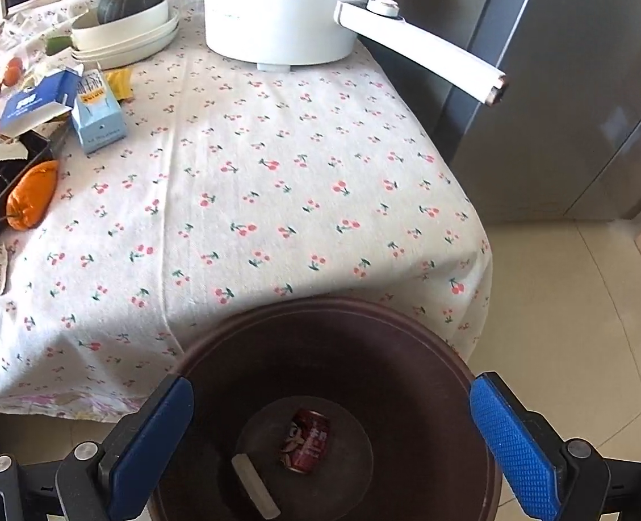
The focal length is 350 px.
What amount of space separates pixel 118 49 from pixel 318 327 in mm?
434

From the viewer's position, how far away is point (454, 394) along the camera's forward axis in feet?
0.820

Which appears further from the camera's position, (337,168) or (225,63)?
(225,63)

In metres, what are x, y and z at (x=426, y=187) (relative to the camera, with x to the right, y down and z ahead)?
(0.096, -0.067, 0.303)

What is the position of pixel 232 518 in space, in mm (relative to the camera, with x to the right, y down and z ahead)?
(-93, 259, 276)

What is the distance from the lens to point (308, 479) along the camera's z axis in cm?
42.0

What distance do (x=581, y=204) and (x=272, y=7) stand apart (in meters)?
0.764

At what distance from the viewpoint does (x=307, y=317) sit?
0.264 m

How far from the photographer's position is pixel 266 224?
0.841 feet

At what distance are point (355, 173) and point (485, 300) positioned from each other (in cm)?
18.6

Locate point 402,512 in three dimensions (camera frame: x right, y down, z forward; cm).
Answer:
(8.6, 26.8, 29.5)

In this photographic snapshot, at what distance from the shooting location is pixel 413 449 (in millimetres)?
321

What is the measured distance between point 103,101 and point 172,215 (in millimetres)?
162

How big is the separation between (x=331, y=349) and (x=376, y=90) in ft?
1.025

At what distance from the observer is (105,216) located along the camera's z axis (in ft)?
0.791

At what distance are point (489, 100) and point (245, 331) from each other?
306 mm

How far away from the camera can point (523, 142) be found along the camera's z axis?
1.513 feet

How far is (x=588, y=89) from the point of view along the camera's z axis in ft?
1.202

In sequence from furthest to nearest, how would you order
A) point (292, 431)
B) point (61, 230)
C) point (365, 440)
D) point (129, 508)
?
1. point (365, 440)
2. point (292, 431)
3. point (61, 230)
4. point (129, 508)

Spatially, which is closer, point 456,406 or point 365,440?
point 456,406

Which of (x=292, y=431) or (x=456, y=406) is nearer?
(x=456, y=406)

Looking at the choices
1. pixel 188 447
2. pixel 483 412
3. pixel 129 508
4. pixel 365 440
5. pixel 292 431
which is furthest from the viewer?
pixel 365 440

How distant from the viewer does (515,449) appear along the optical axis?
71 millimetres
